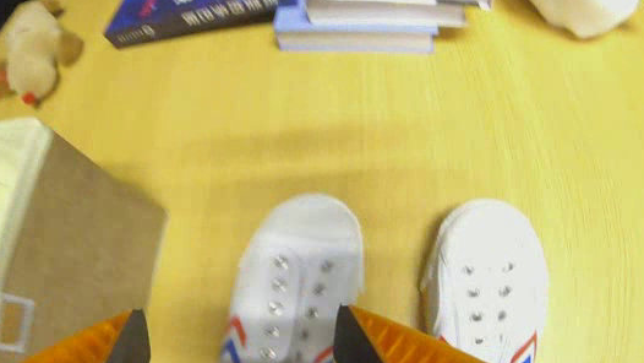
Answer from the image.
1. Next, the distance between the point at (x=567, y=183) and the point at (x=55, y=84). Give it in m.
Roughly 0.646 m in a straight line.
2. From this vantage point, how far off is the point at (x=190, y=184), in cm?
About 36.4 cm.
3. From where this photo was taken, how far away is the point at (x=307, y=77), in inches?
Approximately 15.5 in.
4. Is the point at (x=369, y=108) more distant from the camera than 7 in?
Yep
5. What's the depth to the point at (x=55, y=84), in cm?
47.6 cm from the camera.
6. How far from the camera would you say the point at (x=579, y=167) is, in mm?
The point at (x=579, y=167) sits about 305 mm away.
